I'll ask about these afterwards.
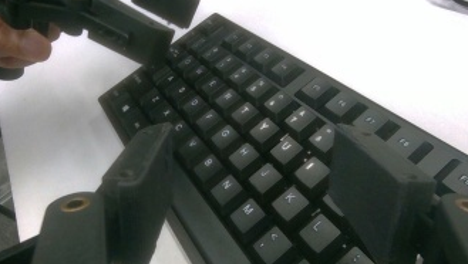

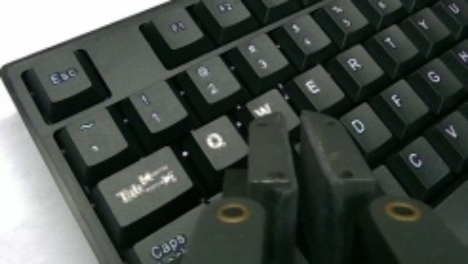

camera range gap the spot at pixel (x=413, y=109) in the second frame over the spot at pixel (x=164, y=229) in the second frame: 2.6 centimetres.
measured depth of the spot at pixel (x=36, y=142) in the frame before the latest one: 26.4 centimetres.
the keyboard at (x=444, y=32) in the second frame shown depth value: 15.1 centimetres.
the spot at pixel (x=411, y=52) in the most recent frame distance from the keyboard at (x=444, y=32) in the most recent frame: 1.9 centimetres.
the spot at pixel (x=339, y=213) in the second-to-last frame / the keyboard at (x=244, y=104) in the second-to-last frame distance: 8.6 centimetres.
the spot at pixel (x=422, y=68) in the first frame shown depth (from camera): 20.1 centimetres.
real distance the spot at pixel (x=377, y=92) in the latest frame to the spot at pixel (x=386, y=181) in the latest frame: 3.4 centimetres.
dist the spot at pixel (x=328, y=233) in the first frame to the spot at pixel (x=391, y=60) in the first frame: 13.7 centimetres.
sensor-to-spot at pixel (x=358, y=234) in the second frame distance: 7.2 centimetres.
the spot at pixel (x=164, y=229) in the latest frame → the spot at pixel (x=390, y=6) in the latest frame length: 11.5 centimetres.
